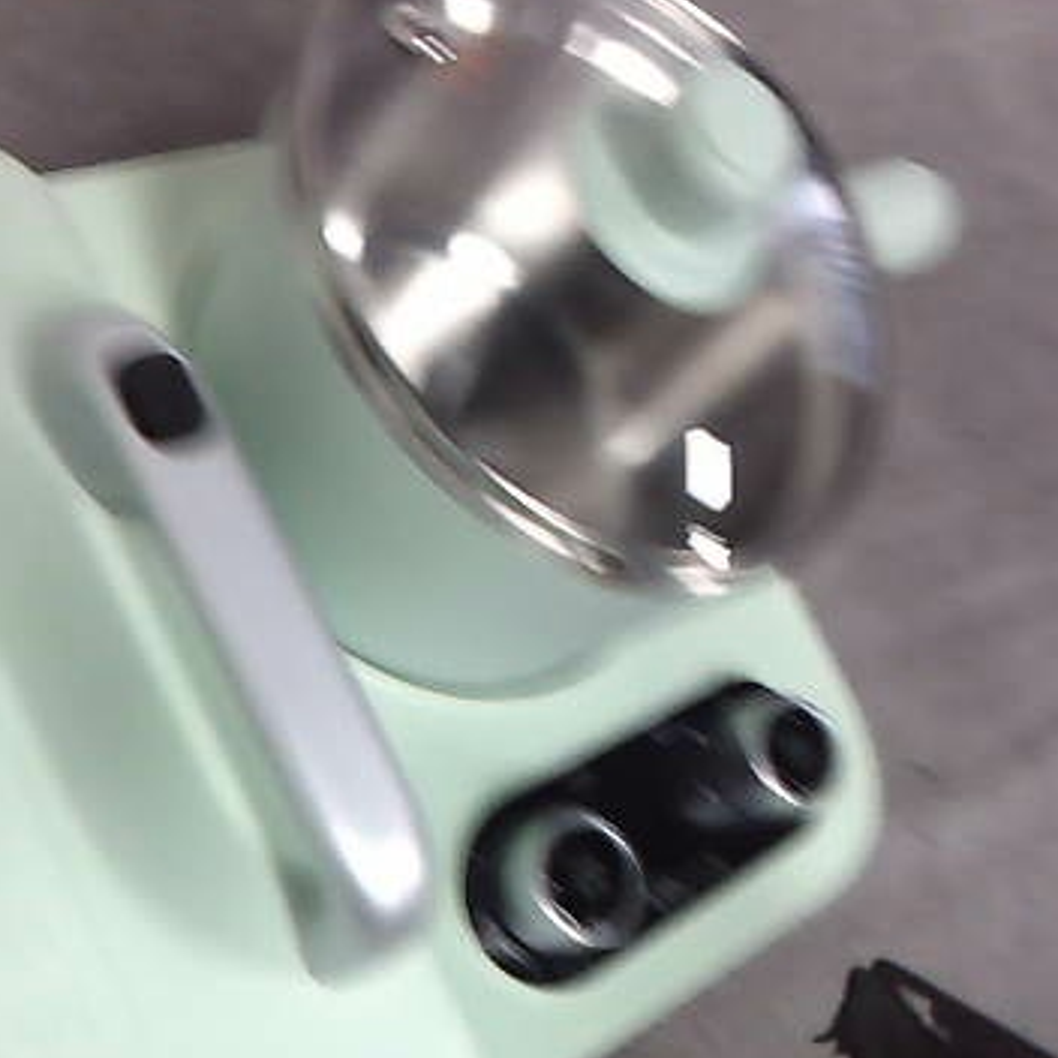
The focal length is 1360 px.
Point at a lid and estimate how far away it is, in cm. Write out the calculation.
Pixel: (584, 238)
Endpoints: (369, 395), (788, 108)
Span in pixels = sqrt((788 - 369)**2 + (395 - 108)**2) = 508 px
True span ~ 10.4 cm
Distance = focal length * true span / span in pixels = 1360 * 10.4 / 508 = 27.8 cm
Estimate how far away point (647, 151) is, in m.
0.279
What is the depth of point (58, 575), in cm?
28.9
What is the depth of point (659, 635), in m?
0.402
